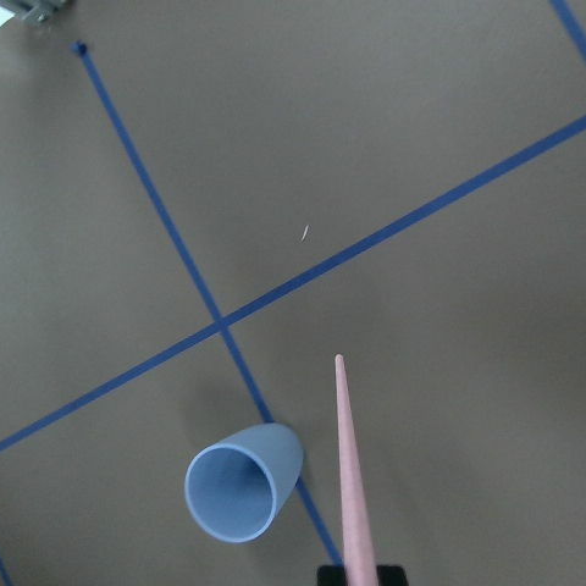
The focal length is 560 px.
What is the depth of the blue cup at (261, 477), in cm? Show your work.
Real size ≈ 10.6 cm
Opposite edges: (192, 512), (302, 457)
Apparent size = √((302 - 192)² + (512 - 457)²) = 123 px
Distance from the camera = focal length · real size / apparent size = 560 · 10.6 / 123 = 48.3 cm
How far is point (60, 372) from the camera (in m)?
0.618
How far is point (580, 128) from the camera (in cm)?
44.5
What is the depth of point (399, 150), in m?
0.489
